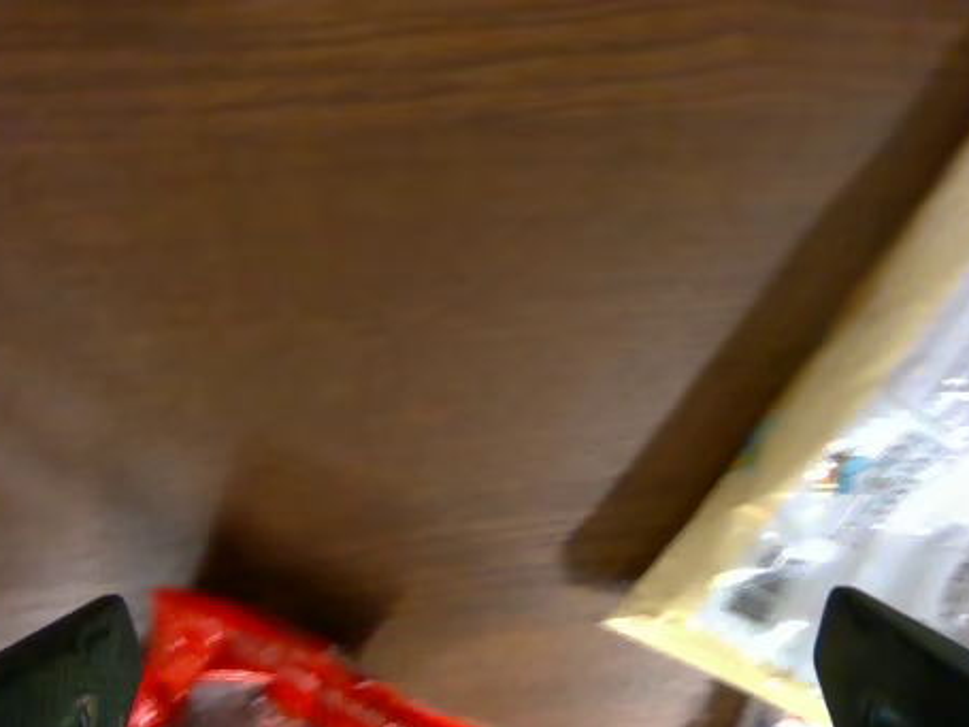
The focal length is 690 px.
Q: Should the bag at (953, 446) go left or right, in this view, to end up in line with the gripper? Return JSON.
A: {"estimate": "left"}
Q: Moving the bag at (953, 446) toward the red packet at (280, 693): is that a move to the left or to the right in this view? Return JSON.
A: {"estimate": "left"}
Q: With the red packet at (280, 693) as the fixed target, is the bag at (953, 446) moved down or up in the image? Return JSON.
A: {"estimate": "down"}
